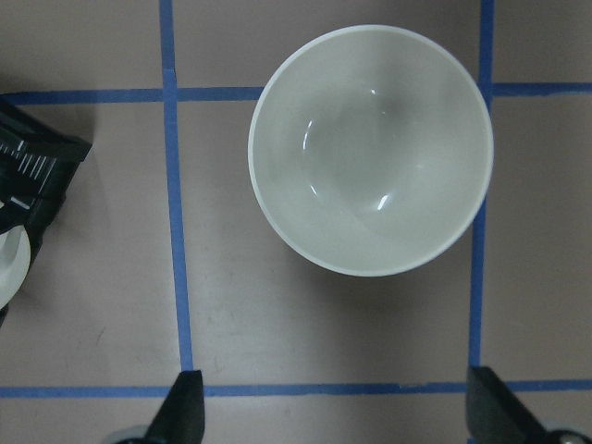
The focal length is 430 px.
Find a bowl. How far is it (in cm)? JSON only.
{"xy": [371, 138], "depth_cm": 33.2}
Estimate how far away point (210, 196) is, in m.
0.34
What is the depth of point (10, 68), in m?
0.32
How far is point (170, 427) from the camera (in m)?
0.11
